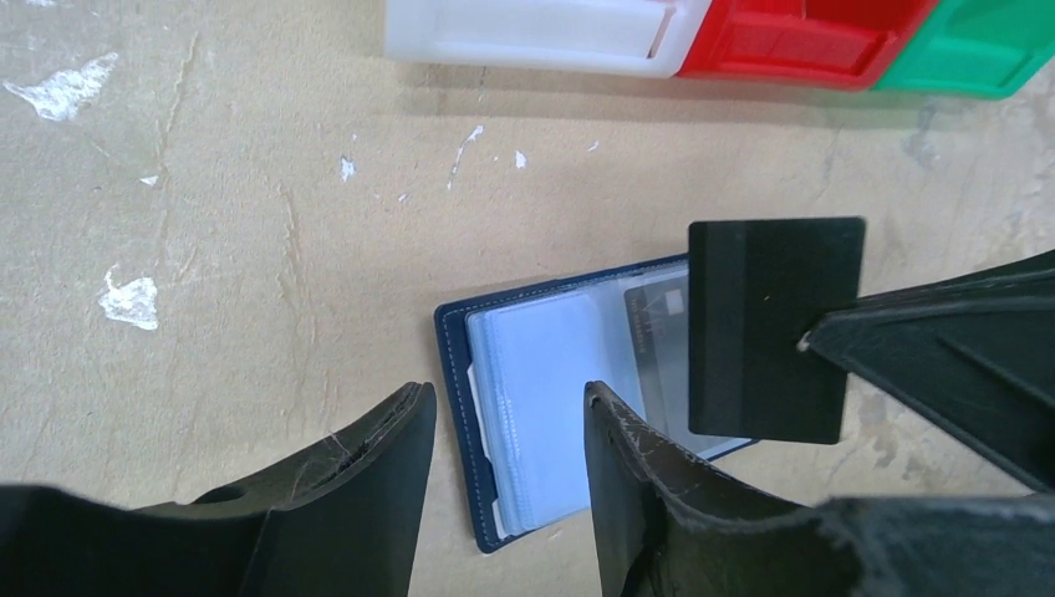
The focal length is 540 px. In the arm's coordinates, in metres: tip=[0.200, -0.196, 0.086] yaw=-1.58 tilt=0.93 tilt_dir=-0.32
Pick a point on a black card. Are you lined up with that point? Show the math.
Black card: at (774, 268)
Going straight down, the gripper lands at: (448, 372)
Offset right in the image ≈ 0.089 m
Offset up in the image ≈ 0.038 m
Image right, in the arm's axes = (cos(yaw), sin(yaw)) = (cos(-1.58), sin(-1.58)) = (-0.009, -1.000)
Image up, in the arm's axes = (-sin(yaw), cos(yaw)) = (1.000, -0.009)
Move = offset right × image right + offset up × image up = 0.089 × (-0.009, -1.000) + 0.038 × (1.000, -0.009) = (0.037, -0.089) m
Goal = tip + move = (0.200, -0.196) + (0.037, -0.089) = (0.237, -0.285) m
Length of the move = √(0.037² + (-0.089)²) = 0.096 m
Lined up (within 0.02 m)? 0.096 ≥ 0.02, so no
